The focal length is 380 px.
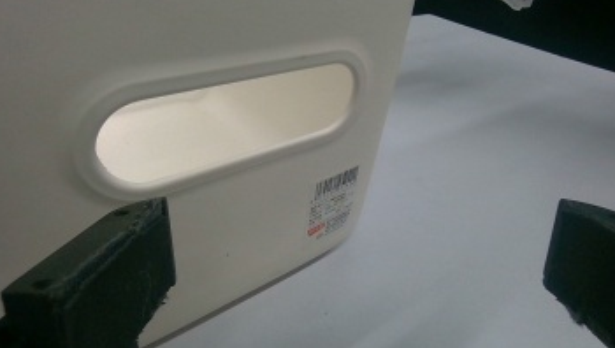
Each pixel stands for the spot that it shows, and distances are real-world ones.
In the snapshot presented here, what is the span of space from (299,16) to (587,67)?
60.8cm

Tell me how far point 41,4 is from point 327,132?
0.333ft

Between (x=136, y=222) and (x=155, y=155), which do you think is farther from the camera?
(x=155, y=155)

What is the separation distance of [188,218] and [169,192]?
0.015 meters

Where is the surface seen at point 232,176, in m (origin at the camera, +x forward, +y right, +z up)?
(0.141, -0.027, -0.001)

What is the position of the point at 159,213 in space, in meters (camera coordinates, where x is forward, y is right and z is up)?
(0.082, -0.032, -0.008)

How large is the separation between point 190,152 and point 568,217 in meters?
0.250

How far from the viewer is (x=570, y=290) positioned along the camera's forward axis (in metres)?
0.069

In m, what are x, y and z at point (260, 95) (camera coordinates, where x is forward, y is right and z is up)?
(0.269, -0.032, 0.054)

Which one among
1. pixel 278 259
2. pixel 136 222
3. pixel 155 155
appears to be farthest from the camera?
pixel 155 155

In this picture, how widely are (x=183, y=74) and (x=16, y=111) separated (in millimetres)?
39

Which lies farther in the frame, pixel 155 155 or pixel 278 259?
pixel 155 155

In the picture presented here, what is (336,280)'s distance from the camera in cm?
20.1

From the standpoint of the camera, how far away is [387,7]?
0.477ft

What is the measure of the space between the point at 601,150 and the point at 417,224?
9.28 inches

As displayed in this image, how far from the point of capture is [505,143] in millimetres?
339

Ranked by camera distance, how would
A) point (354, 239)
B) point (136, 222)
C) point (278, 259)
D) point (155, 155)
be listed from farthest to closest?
point (155, 155), point (354, 239), point (278, 259), point (136, 222)

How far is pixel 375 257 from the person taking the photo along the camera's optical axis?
21.6cm

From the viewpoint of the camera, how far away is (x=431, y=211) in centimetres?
25.3

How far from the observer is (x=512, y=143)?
0.341m

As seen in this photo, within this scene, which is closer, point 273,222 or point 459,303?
point 273,222

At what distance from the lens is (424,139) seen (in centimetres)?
33.4

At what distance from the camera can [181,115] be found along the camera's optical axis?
0.321 metres
